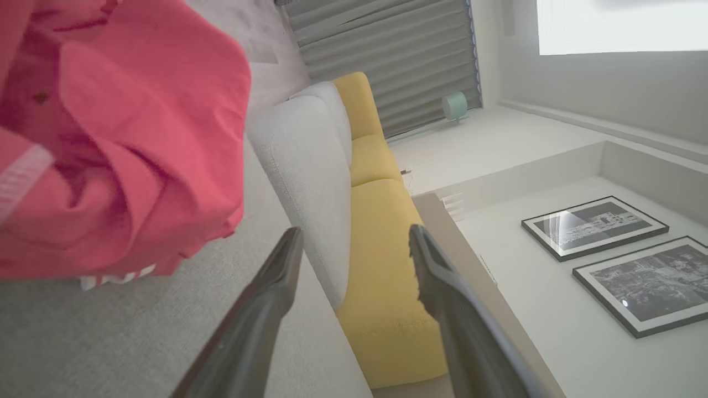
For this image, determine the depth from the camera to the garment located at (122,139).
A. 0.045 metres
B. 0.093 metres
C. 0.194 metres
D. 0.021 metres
B
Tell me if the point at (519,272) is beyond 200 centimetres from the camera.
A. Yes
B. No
B
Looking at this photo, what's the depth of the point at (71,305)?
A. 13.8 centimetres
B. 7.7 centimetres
A
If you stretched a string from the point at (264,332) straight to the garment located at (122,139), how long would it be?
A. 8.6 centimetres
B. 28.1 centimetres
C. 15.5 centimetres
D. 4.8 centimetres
A
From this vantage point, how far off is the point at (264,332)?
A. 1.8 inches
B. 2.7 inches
B
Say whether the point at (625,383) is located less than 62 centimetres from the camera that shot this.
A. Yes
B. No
B
